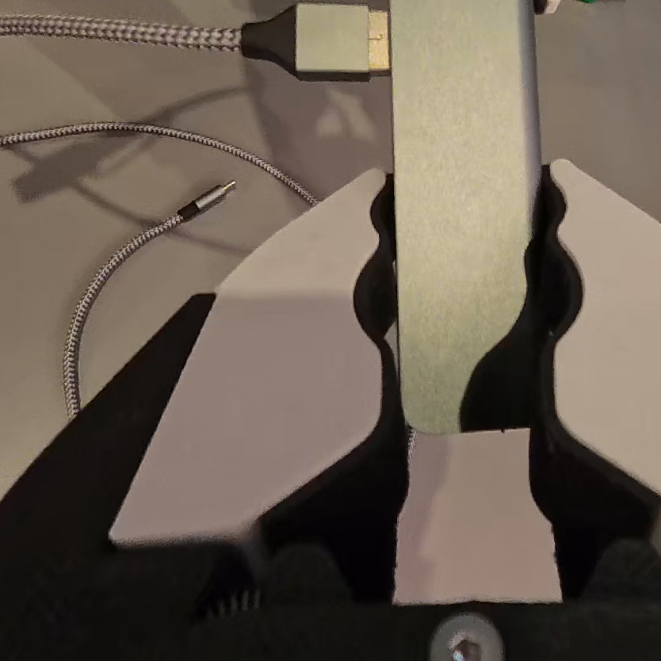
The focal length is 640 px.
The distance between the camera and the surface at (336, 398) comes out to 8.2 cm.
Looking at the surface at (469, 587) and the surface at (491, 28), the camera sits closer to the surface at (491, 28).
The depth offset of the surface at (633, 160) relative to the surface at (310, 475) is 32.6 cm.
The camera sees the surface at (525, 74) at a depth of 10.7 cm.
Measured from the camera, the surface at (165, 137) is 33.0 cm away.
